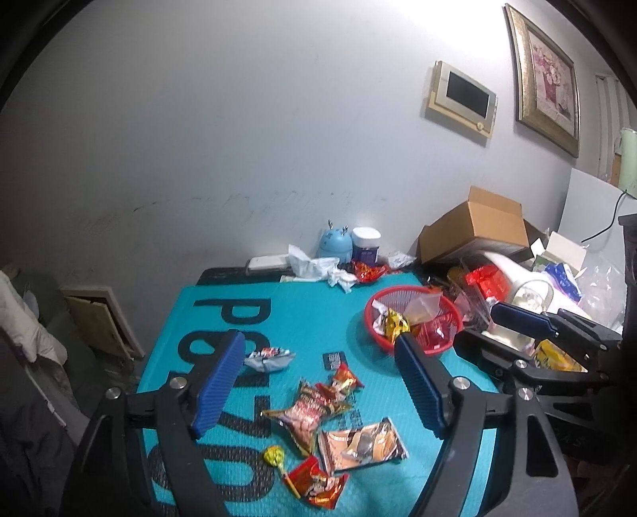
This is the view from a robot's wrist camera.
Question: Compare the spot at pixel (436, 362) with the brown wrapper at (362, 442): which one is closer to the camera?
1) the spot at pixel (436, 362)
2) the brown wrapper at (362, 442)
Answer: 1

Question: Does the spot at pixel (481, 295) sit beyond the 30 cm mark from the camera?
1) Yes
2) No
Answer: 1

Question: From the camera, how far is the counter at (278, 318)?
1) 29.2 cm
2) 47.0 cm
3) 11.3 cm
4) 18.2 cm
Answer: 2

Question: Checking: how far is the spot at pixel (241, 206) from my camera right now?
1) 30.5 cm
2) 58.3 cm
Answer: 2

Question: What's the camera depth reading for the spot at pixel (341, 368)?
1) 33.3 cm
2) 71.2 cm
3) 152.2 cm
4) 15.6 cm
Answer: 1

Question: Check which of the spot at pixel (270, 460) and the spot at pixel (234, 181) is farther from the camera.
1) the spot at pixel (270, 460)
2) the spot at pixel (234, 181)
Answer: 2

Question: How far away from the viewer does the spot at pixel (309, 460) sit?
1) 22.6 cm
2) 48.7 cm
3) 105.0 cm
Answer: 1

Question: From the counter at (278, 318), how far is the brown wrapper at (362, 442)?
1) 60.2 cm
2) 28.8 cm
Answer: 2

